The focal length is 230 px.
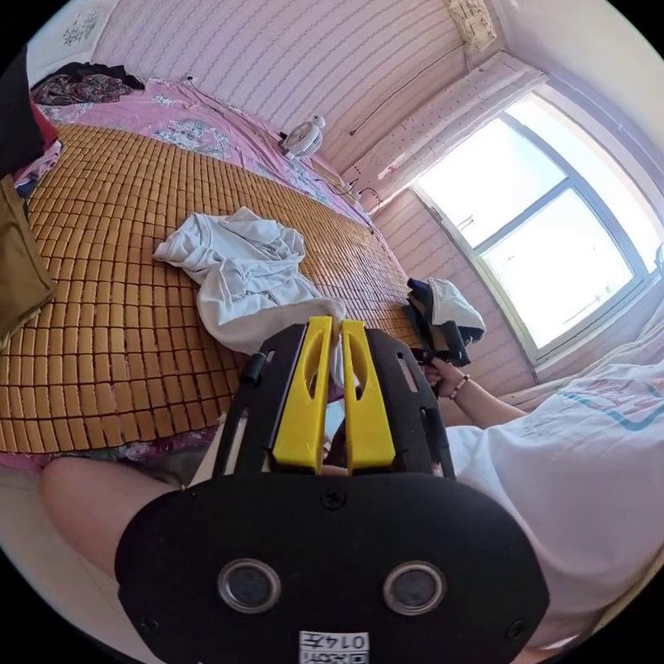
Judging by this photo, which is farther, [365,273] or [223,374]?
[365,273]

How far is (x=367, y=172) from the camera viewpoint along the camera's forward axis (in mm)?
2025

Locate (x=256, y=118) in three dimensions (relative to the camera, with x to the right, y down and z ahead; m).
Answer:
(-0.590, -1.579, 1.227)

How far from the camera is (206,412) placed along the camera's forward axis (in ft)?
1.003

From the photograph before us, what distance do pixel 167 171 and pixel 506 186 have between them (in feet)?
8.006

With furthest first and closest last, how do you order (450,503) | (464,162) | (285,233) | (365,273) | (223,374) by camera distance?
(464,162) → (365,273) → (285,233) → (223,374) → (450,503)

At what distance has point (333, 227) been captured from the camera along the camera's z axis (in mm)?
993

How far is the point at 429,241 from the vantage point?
5.945 feet

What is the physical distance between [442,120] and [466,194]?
82.4cm

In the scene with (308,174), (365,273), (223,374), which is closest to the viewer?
(223,374)

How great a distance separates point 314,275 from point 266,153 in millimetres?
863

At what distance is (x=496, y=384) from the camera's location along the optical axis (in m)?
1.530

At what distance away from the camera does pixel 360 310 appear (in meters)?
0.765

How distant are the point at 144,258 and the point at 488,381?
2.080 meters

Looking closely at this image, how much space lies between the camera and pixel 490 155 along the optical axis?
58.87 inches

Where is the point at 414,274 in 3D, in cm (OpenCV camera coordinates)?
(72.6, -50.4, 192.1)

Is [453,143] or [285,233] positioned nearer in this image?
[285,233]

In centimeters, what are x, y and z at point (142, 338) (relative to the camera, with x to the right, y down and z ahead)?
(-28.4, 1.4, 28.2)

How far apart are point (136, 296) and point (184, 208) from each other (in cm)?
28.6

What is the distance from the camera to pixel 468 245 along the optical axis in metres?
1.730

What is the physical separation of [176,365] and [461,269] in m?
1.958

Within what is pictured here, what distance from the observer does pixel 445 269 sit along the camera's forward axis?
175.4 cm

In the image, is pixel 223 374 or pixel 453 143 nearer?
pixel 223 374
